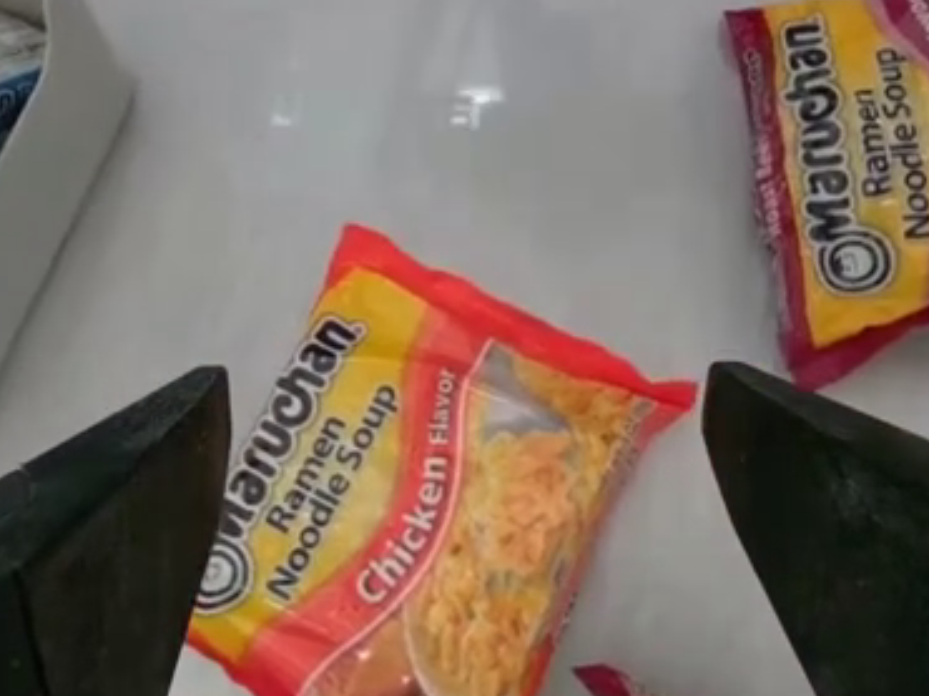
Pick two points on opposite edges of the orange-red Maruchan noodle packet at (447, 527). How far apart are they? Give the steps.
Actual span ≈ 10.3 cm
Edges: (254, 432), (574, 590)
Apparent span = √((574 − 254)² + (590 − 432)²) = 357 px
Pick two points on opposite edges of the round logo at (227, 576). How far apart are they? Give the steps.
Actual span ≈ 1.9 cm
Edges: (219, 611), (236, 543)
Apparent span = √((236 − 219)² + (611 − 543)²) = 70 px
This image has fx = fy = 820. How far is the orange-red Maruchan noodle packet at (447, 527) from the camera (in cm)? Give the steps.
Distance from the camera = focal length × actual span ÷ apparent span = 820 × 10.3 ÷ 357 = 23.7 cm
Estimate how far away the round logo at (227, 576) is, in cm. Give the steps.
Distance from the camera = focal length × actual span ÷ apparent span = 820 × 1.9 ÷ 70 = 22.3 cm
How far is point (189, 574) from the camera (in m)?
0.092
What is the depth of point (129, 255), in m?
0.318
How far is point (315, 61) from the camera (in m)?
0.337
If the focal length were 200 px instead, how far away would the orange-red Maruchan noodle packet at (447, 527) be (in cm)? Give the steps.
Distance from the camera = focal length × actual span ÷ apparent span = 200 × 10.3 ÷ 357 = 5.8 cm
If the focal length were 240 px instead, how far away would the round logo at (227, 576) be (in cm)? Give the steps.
Distance from the camera = focal length × actual span ÷ apparent span = 240 × 1.9 ÷ 70 = 6.5 cm
